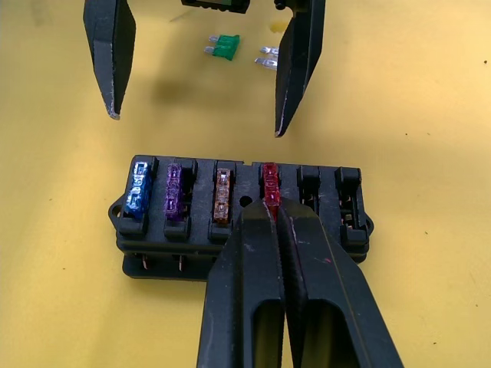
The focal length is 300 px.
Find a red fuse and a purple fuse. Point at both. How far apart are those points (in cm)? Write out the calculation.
Red fuse: pixel (270, 169), depth ~ 11.1 cm
Purple fuse: pixel (174, 169), depth ~ 11.0 cm
Difference in the image plane ~ 3.5 cm
Depth difference = 11.1 - 11.0 = 0.1 cm
Total distance = sqrt(difference in the image plane**2 + depth difference**2) = sqrt(3.5**2 + 0.1**2) = 3.5 cm
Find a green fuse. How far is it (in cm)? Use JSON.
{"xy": [225, 44], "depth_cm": 17.7}
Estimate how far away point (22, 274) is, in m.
0.116
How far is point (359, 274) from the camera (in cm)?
6.5
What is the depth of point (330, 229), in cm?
10.9
